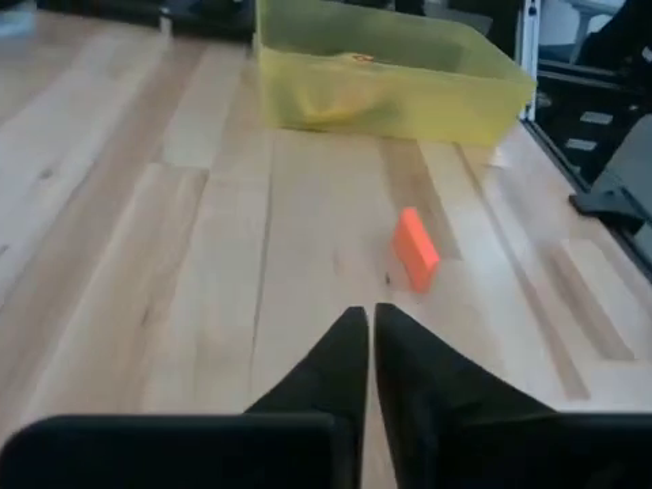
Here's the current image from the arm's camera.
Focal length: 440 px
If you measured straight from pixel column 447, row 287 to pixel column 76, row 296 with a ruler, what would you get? around 21.0 cm
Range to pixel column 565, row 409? around 21.9 cm
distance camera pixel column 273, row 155 around 36.0 cm
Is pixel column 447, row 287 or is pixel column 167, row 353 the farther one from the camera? pixel column 447, row 287
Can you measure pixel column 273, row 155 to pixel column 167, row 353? around 19.8 cm
